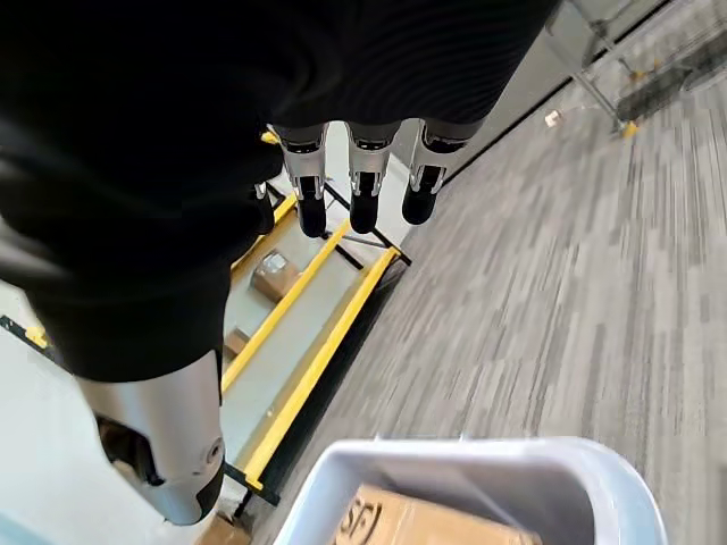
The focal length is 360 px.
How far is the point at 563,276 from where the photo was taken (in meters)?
0.972

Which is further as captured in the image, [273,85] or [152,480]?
[152,480]

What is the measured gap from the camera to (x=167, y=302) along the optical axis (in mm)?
61

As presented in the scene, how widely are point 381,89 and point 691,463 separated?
72.8 cm

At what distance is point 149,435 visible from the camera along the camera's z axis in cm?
7.6

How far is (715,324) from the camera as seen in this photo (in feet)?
2.028

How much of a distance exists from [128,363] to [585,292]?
3.395ft

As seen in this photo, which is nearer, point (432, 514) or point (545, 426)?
point (432, 514)

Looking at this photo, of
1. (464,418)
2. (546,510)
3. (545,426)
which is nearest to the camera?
(546,510)

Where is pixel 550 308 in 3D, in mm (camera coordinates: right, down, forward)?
(533, 48, 940)

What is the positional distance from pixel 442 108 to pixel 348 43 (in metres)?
0.031

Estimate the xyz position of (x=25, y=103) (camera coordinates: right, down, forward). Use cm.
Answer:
(-3.7, -2.1, 4.1)

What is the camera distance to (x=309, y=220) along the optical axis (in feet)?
0.614

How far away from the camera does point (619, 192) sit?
1.004 metres

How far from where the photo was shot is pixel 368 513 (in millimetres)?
348

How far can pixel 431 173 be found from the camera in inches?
5.77

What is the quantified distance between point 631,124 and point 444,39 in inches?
57.63

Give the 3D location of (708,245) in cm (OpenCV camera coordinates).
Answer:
(73.9, -9.0, 72.6)

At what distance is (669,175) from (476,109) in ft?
3.828

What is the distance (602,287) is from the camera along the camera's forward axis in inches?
33.82

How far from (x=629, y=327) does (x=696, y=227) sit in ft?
0.900

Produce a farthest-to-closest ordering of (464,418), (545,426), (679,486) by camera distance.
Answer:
(464,418)
(545,426)
(679,486)

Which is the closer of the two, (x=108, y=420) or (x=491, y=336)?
(x=108, y=420)
